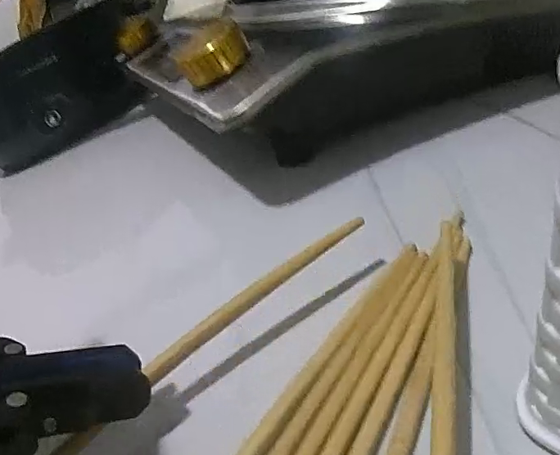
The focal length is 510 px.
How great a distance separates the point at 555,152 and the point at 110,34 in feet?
1.432

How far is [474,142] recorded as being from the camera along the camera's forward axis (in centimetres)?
29.9

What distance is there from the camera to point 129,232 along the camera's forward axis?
30.5cm

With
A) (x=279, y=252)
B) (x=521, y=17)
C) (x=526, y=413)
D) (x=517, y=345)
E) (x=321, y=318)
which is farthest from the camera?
(x=521, y=17)

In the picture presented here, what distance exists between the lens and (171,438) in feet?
0.568

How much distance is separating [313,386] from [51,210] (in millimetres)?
298

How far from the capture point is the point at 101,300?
25.6 centimetres

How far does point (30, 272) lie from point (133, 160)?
0.430 feet

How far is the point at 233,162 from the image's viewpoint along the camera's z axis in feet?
1.128

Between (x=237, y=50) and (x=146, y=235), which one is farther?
(x=146, y=235)

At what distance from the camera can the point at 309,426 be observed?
0.517 feet

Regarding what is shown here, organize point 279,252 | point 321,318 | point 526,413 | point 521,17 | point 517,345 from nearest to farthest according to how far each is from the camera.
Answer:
point 526,413 → point 517,345 → point 321,318 → point 279,252 → point 521,17

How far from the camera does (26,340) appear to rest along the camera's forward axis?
251mm

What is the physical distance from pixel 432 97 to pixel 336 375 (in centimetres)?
24.3

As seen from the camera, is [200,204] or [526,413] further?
[200,204]

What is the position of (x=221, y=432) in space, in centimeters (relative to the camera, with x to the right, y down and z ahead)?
(-2.4, 7.1, 16.9)

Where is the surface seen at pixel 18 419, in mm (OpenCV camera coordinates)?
(-81, 48, 126)

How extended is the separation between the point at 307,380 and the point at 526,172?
179 millimetres

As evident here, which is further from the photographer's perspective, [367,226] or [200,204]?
[200,204]

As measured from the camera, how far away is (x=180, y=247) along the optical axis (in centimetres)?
27.4

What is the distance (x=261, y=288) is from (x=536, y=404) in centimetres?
11.1

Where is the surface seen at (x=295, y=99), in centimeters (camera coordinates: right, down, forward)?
(0.5, -6.8, 26.3)

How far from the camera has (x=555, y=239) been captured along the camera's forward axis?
3.86 inches
